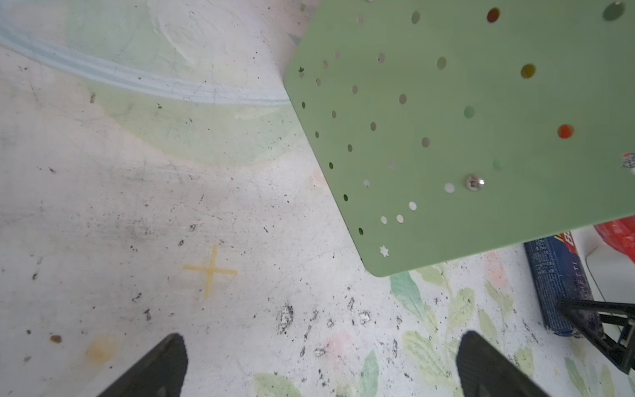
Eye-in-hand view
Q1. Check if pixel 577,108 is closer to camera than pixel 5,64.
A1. Yes.

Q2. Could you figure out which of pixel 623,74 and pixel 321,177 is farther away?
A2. pixel 321,177

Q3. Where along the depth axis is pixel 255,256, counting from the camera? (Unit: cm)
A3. 20.4

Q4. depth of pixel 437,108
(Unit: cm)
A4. 16.0

